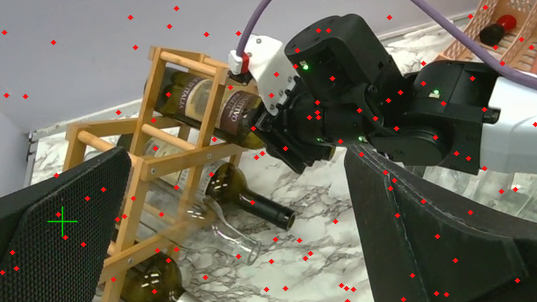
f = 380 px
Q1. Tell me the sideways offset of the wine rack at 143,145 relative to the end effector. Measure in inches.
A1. Left: 5.8 inches

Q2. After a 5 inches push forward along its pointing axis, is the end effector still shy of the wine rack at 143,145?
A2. Yep

